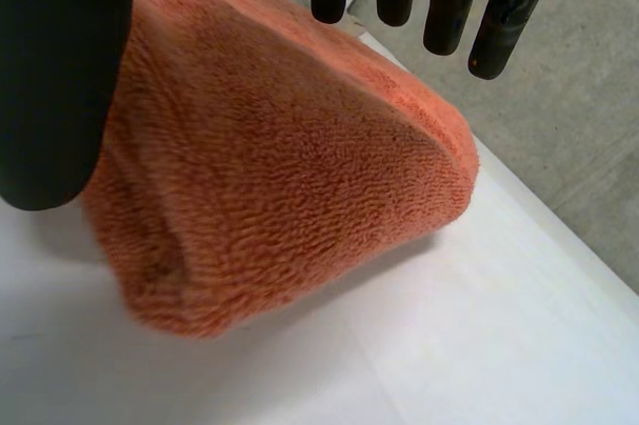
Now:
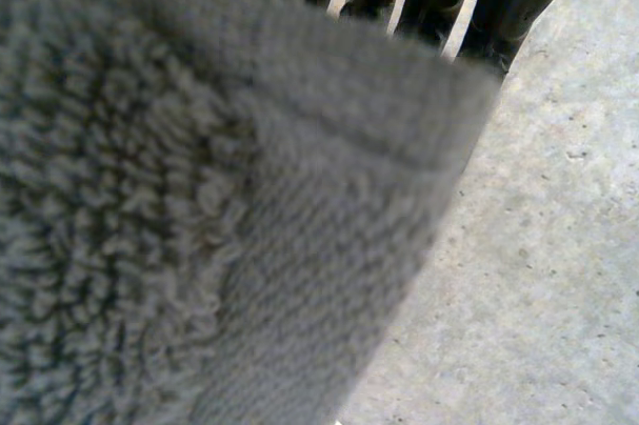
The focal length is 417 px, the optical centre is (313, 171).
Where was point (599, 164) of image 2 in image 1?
out of view
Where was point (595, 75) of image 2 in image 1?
out of view
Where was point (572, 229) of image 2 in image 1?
out of view
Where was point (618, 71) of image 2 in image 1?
out of view
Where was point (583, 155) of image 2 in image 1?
out of view
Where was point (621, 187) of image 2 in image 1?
out of view
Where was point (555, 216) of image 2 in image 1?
out of view
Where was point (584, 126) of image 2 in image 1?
out of view
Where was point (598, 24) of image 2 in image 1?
out of view
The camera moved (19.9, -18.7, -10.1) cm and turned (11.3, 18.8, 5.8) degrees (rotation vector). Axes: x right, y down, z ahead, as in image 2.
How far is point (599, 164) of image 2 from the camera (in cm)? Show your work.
In image 1: out of view, so can't triangulate
Estimated depth ≈ 60.1 cm
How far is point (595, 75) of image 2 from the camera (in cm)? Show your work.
In image 1: out of view, so can't triangulate
Estimated depth ≈ 62.8 cm
